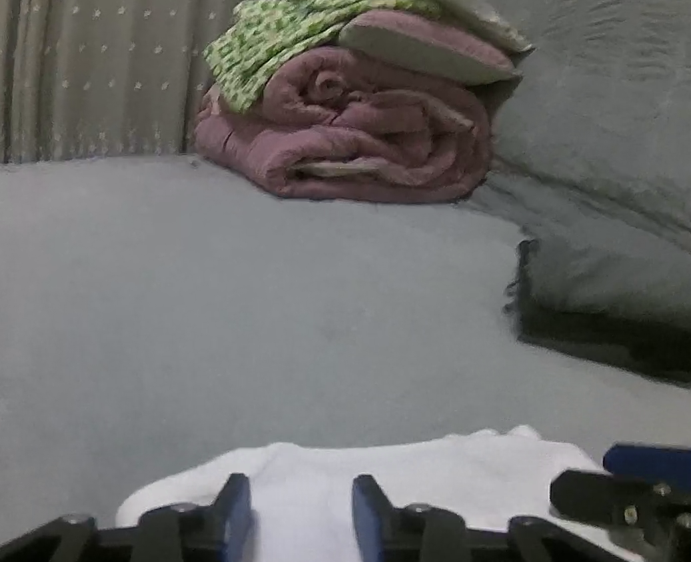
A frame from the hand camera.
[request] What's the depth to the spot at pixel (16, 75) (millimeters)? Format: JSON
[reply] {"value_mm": 1646}
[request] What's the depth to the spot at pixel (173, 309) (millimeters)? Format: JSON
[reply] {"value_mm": 354}
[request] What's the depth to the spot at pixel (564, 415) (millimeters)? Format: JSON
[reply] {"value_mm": 295}
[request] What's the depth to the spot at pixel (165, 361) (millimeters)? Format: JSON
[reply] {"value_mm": 281}
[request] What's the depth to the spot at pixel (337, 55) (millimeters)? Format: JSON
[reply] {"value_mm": 848}
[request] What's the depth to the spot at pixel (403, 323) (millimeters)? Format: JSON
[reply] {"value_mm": 393}
